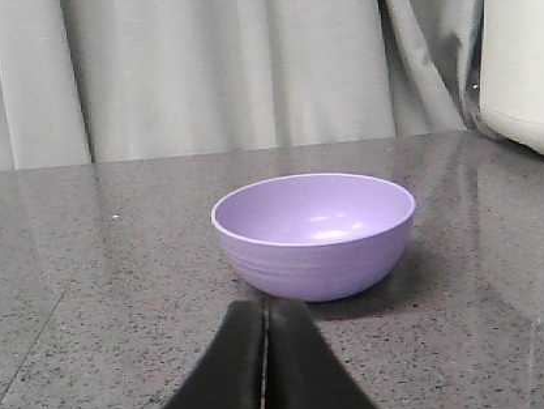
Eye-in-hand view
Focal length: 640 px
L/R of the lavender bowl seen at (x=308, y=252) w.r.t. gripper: right
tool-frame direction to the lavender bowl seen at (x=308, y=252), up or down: down
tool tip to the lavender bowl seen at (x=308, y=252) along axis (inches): 8.9
